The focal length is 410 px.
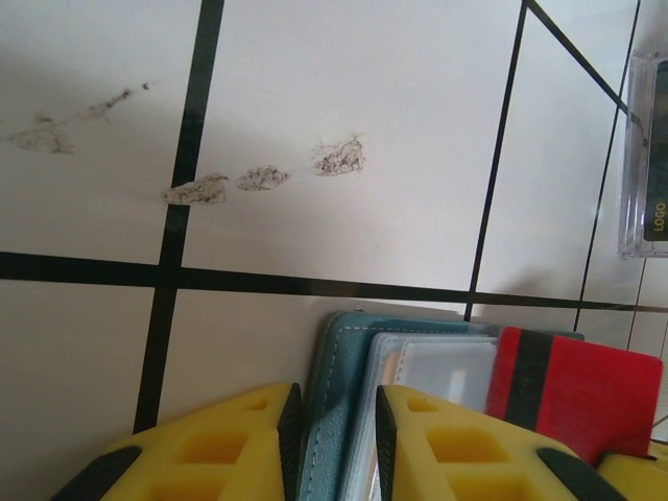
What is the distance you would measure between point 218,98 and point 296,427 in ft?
0.224

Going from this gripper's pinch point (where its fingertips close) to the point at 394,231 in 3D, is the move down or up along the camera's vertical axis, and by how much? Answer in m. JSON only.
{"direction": "up", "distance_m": 0.040}

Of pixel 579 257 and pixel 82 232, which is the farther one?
pixel 579 257

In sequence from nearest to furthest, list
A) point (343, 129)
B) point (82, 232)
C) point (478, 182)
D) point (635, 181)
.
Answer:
point (82, 232) < point (343, 129) < point (478, 182) < point (635, 181)

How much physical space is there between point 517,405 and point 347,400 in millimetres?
71

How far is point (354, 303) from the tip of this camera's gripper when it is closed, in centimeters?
2.4

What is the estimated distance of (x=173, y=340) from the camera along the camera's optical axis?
0.075m

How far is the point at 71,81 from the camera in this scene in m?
0.060

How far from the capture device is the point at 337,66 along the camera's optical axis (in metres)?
0.090

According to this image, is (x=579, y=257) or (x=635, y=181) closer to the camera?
(x=579, y=257)

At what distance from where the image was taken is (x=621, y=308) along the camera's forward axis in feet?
0.810

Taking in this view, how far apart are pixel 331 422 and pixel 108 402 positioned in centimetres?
5.0

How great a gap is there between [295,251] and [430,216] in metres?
0.047

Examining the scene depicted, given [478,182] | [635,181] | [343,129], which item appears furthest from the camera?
[635,181]

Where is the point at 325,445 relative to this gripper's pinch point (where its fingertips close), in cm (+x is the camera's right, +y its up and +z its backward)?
(-0.3, -1.2, -0.4)

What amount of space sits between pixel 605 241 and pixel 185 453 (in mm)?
225

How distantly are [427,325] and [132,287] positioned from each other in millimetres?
80

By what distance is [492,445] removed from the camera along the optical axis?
6.6 centimetres

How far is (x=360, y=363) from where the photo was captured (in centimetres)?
10.1

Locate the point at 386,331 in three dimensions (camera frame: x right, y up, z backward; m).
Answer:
(0.014, -0.020, -0.106)

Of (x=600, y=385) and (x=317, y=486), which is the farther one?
(x=600, y=385)

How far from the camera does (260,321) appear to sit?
8.7 cm

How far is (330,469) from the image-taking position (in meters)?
0.100

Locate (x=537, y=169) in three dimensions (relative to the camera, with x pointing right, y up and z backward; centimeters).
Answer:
(7.7, 3.1, -15.5)

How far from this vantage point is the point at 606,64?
0.600ft

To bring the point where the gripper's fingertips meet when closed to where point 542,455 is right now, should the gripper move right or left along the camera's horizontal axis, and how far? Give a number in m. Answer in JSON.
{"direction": "right", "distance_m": 0.030}

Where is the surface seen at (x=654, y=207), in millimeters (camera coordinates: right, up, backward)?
(170, 24, -215)
